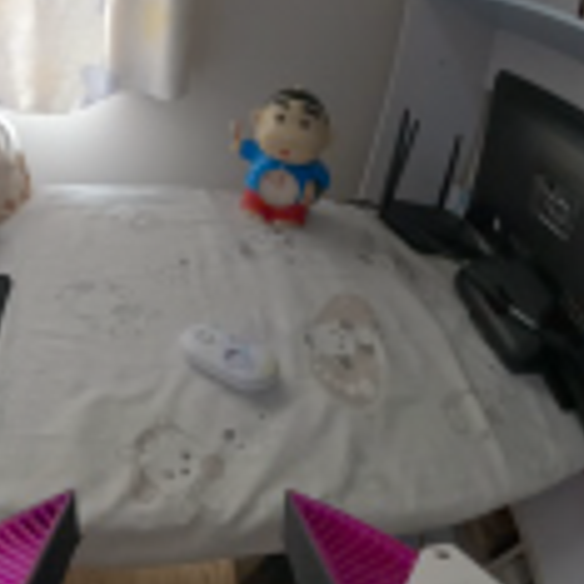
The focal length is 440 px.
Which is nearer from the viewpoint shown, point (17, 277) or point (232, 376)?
point (232, 376)

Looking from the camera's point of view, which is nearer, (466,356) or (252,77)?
(466,356)

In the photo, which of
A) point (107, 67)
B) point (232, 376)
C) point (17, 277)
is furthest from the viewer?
point (107, 67)

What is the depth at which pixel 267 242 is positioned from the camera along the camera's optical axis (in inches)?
24.16

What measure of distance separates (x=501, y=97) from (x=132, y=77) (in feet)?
2.111

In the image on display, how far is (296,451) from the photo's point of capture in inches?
13.67

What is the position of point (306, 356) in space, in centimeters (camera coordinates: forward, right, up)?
(43.8, 1.6, -6.4)

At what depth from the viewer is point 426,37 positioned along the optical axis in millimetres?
731

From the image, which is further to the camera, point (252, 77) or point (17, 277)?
point (252, 77)

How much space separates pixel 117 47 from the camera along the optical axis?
2.059ft

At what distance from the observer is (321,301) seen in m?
0.521

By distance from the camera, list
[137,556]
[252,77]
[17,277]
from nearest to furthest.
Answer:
[137,556], [17,277], [252,77]

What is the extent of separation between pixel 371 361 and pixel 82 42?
2.096 ft

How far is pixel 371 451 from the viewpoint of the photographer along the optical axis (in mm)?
362

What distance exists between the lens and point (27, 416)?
0.312 metres

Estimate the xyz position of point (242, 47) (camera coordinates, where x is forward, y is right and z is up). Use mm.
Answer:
(671, -61, 426)

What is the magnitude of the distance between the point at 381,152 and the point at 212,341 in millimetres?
628

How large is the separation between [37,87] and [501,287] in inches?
32.32

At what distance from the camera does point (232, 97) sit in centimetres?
72.7

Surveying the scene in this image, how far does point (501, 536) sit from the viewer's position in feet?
1.977

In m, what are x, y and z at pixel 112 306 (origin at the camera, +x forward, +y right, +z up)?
(0.440, -0.191, -0.014)

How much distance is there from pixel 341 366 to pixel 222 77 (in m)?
0.553

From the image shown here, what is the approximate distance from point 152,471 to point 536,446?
1.394 feet
